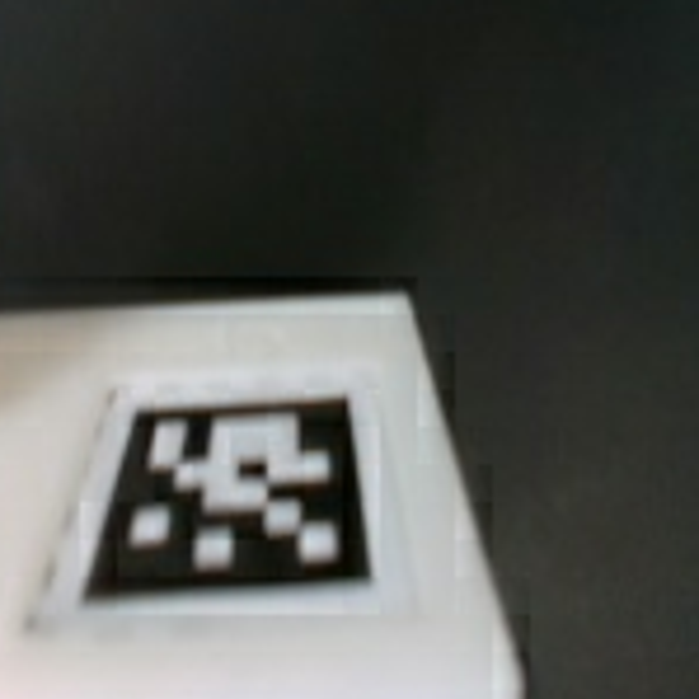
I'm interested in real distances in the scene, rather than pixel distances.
distance from pixel [11, 199] to pixel [250, 250]? Answer in a sentence.
=> The actual distance between pixel [11, 199] and pixel [250, 250] is close to 34 mm.
Work out how far pixel [316, 204] is from pixel [546, 518]. Answer in a sentence.
=> The distance from pixel [316, 204] to pixel [546, 518] is 47 mm.
Could you check if pixel [696, 297] is closer to the camera than 270 mm? Answer yes or no.
=> yes
What distance is pixel [316, 204] from the camera at? Answer in a sentence.
=> The depth of pixel [316, 204] is 108 mm.
